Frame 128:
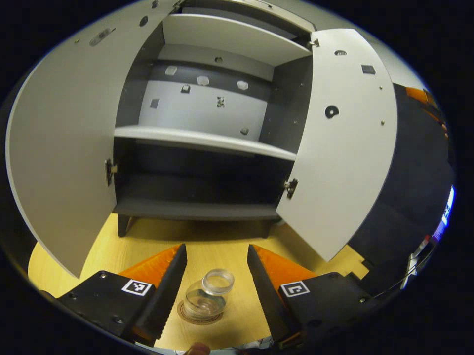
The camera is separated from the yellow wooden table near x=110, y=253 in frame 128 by 10.3 inches.
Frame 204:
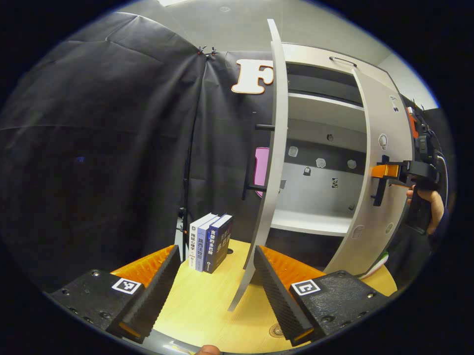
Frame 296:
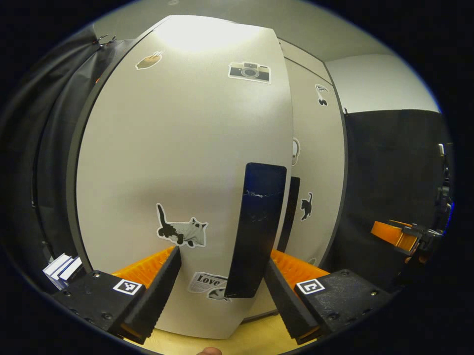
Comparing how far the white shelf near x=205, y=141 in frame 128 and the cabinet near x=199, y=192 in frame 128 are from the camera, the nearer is the white shelf.
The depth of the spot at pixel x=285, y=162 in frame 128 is 17.2 inches.
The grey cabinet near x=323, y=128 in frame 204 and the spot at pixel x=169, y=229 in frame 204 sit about 35.8 inches from each other.
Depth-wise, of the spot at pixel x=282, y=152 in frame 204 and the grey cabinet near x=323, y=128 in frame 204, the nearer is the spot at pixel x=282, y=152 in frame 204.
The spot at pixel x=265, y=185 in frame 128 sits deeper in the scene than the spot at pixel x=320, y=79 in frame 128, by 8.4 inches.
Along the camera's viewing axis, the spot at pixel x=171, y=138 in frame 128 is 10.7 inches out.
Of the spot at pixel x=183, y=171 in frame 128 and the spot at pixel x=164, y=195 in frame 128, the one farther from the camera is the spot at pixel x=183, y=171 in frame 128.
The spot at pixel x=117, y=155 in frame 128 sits 11.0 inches from the camera.
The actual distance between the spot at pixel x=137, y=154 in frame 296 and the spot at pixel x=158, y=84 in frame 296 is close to 3.3 inches.
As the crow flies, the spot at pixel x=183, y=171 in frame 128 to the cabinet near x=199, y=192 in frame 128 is 6.1 inches.
